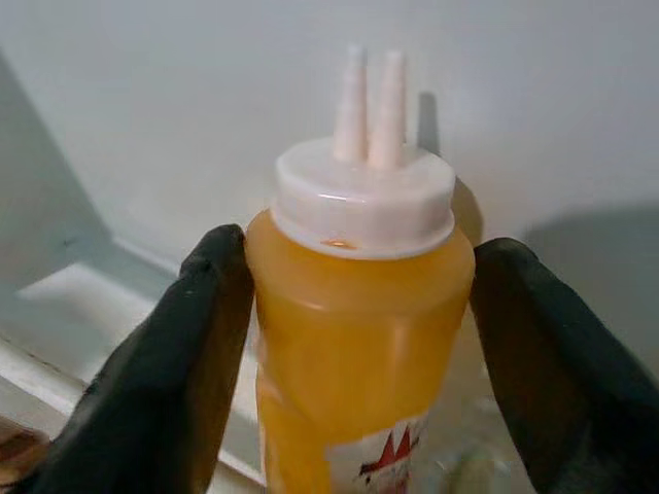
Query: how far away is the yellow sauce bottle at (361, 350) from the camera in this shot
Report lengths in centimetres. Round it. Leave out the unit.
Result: 7
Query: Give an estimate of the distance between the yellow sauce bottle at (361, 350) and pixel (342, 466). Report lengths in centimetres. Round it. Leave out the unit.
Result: 4
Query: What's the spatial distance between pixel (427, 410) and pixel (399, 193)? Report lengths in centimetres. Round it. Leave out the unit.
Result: 5
